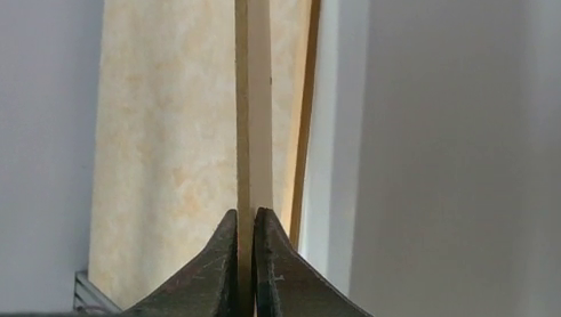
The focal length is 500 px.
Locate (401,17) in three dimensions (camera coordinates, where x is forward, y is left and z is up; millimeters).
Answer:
(388, -95, 111)

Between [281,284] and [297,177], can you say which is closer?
[281,284]

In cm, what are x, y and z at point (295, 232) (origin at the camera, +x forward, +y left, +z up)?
(47.0, -1.4, -6.9)

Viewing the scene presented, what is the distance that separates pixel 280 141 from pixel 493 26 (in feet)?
0.754

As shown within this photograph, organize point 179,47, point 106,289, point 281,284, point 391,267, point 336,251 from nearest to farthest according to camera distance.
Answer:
point 281,284, point 391,267, point 336,251, point 179,47, point 106,289

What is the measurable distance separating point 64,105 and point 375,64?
2.297ft

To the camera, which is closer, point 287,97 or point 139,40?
point 287,97

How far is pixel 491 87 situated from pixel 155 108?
0.501 metres

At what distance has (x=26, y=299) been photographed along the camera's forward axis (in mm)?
910

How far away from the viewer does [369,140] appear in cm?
41.0

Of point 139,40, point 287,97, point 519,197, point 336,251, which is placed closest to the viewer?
point 519,197

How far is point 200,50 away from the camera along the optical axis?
622 mm

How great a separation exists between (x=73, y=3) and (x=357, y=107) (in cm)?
70.4

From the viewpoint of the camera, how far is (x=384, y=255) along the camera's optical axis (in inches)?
15.67

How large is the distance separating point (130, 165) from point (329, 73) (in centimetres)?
44.4

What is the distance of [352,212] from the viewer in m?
0.424

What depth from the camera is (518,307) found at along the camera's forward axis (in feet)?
1.039

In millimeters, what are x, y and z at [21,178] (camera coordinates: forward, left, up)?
(880, 471, -36)

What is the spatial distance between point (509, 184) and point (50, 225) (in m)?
0.843

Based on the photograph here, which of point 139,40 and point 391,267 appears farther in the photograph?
point 139,40

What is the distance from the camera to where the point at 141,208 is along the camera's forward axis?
0.749 metres

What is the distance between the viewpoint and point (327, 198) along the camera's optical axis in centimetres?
44.6

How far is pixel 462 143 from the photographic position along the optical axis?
34.8 centimetres
